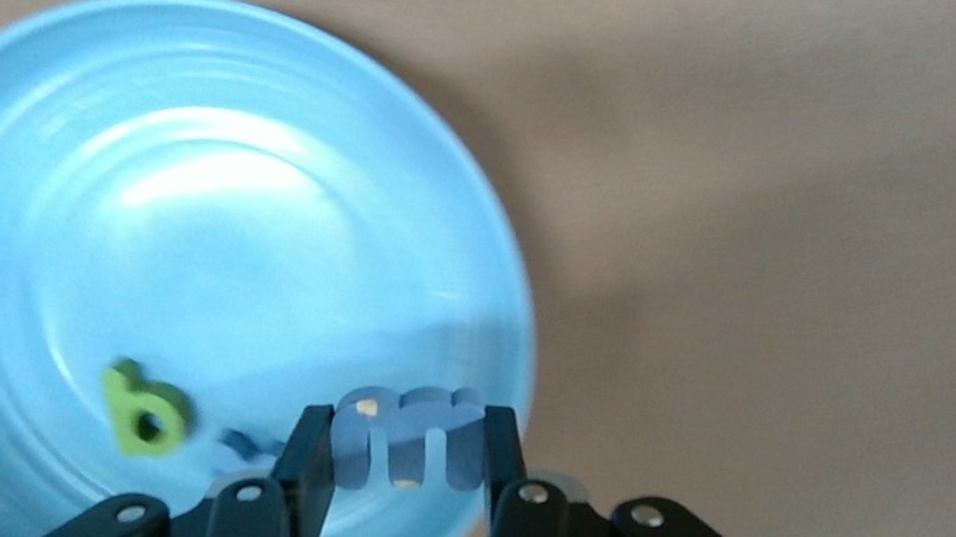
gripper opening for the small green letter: 24 mm.
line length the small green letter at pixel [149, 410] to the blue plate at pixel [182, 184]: 75 mm.
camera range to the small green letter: 207 mm.
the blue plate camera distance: 199 mm.
